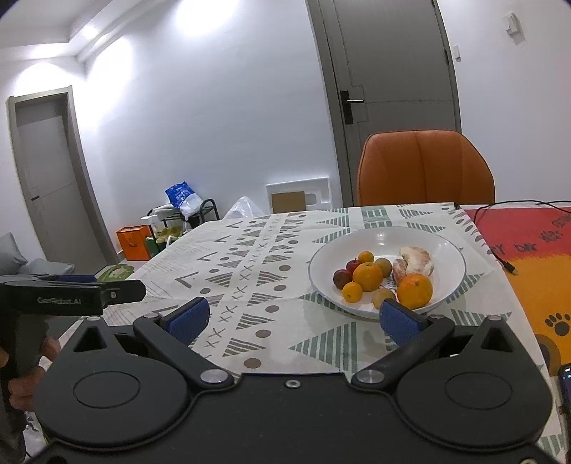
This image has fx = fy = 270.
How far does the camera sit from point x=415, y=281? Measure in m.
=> around 0.27 m
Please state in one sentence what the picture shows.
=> The picture shows a white bowl of assorted round, fruit-like items on a patterned table in a white-walled room, with black gripper parts visible in the foreground.
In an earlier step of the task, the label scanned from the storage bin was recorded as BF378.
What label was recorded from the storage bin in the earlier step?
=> BF378
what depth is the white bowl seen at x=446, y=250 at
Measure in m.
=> around 0.32 m
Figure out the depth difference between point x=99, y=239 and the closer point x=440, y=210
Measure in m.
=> around 1.77 m
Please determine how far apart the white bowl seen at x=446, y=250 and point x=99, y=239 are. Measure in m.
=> around 3.00 m
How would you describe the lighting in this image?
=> Bright and even indoor lighting
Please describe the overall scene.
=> The scene is an indoor room with white walls, grey doors and a long table bearing a pale striped and speckled pattern. A white bowl holding orange, yellow and reddish-brown items rests on the table, and a brown chair back stands behind it. Black mechanical parts occupy the foreground, and various items are gathered near the far left end of the table.
